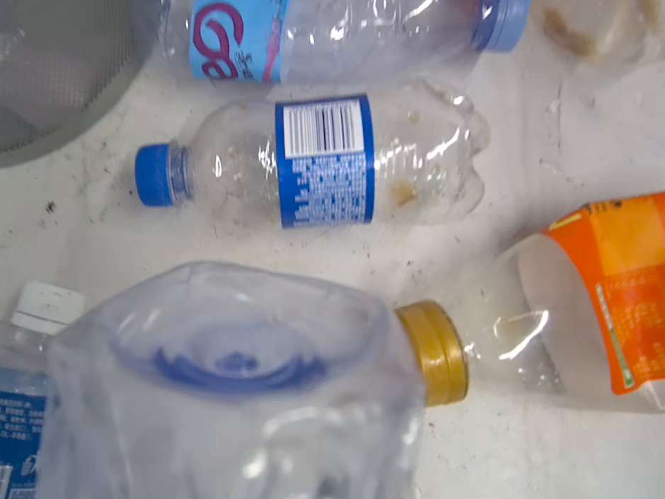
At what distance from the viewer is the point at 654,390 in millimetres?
231

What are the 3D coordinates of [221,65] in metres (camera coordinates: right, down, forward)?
(-0.058, -0.088, 0.235)

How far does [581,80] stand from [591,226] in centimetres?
9.4

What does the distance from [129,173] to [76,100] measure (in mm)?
48

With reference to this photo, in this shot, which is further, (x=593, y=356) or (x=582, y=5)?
(x=582, y=5)

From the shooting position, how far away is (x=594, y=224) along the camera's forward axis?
9.32 inches

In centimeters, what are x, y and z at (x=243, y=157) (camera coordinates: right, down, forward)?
(-4.1, -3.8, 20.7)

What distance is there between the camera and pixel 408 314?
21.0 centimetres

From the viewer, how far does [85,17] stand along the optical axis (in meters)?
0.214

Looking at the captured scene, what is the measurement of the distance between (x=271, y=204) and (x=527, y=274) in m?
0.117

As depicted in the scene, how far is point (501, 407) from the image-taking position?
246mm

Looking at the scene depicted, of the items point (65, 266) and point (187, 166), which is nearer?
point (187, 166)

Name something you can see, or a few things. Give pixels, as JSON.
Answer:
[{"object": "clear bottle", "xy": [221, 442]}]

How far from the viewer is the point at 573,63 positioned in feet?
0.954

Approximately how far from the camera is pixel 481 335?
0.788 feet

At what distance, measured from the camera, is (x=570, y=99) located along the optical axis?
0.286 meters

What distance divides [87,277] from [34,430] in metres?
0.089

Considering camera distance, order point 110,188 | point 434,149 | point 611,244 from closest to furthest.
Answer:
point 434,149, point 611,244, point 110,188
